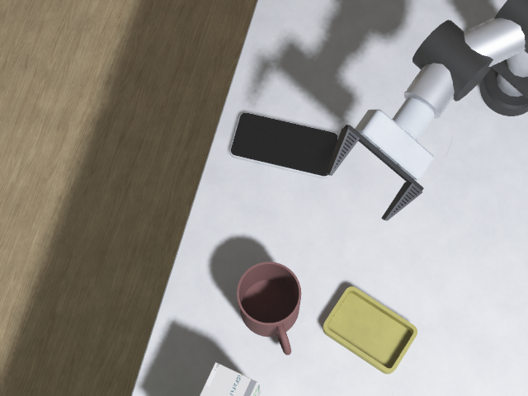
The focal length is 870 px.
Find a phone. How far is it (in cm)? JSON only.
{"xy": [283, 144], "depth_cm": 131.3}
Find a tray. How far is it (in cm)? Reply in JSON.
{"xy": [370, 330], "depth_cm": 123.2}
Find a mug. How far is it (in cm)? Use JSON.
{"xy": [270, 300], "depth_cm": 124.5}
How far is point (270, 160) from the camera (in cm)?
130.6
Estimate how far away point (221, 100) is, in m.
2.011
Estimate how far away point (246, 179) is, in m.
1.306
